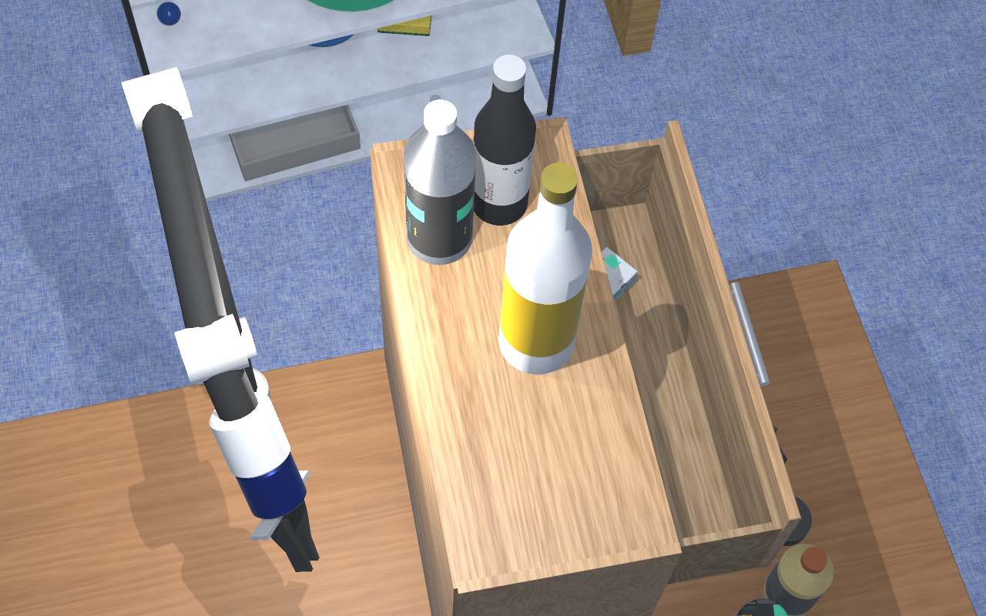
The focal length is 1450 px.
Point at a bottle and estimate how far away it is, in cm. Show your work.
Location: (545, 278)
Edge pixels: (505, 261), (587, 275)
Apparent size = √((587 - 505)² + (275 - 261)²) = 83 px
Real size ≈ 7.3 cm
Distance = focal length · real size / apparent size = 1450 · 7.3 / 83 = 127.5 cm
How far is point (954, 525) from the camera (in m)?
2.742
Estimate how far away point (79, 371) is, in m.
2.824
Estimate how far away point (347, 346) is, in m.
2.869
